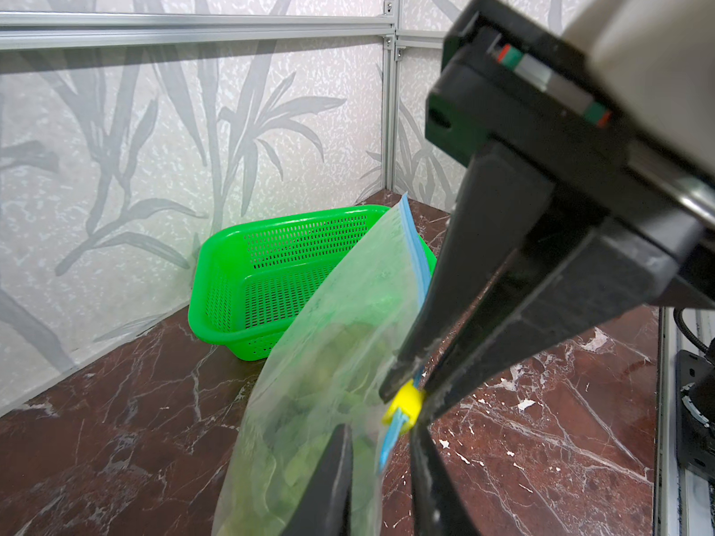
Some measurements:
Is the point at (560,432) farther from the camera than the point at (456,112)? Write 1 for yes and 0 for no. 1
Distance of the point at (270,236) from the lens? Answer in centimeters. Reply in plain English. Roughly 61.1 cm.
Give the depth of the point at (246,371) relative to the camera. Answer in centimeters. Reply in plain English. About 47.2 cm.
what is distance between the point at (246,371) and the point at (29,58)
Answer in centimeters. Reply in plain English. Around 43.1 cm.
